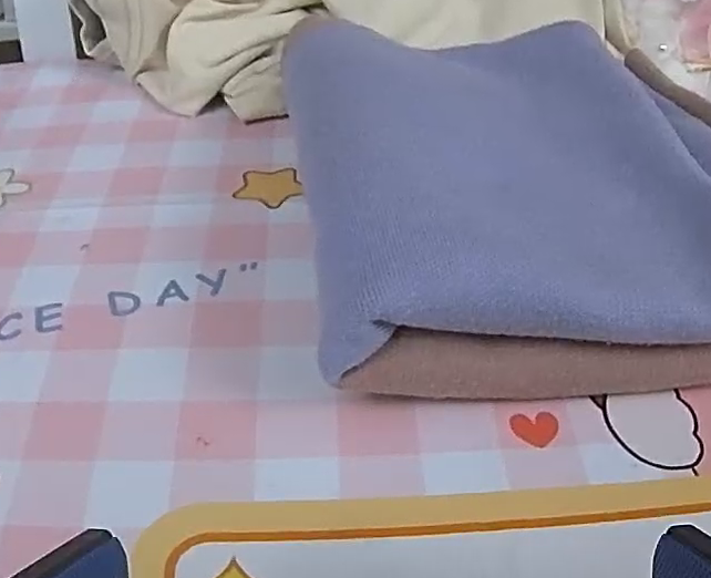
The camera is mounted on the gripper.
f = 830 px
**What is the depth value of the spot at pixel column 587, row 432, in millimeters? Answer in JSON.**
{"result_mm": 270}

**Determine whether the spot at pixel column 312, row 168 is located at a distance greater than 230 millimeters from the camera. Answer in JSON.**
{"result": true}

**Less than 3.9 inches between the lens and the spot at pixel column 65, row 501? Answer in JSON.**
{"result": false}

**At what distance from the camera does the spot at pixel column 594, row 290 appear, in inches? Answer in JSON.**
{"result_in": 10.1}

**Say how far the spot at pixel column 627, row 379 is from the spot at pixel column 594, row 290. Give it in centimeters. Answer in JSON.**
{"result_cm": 4.0}

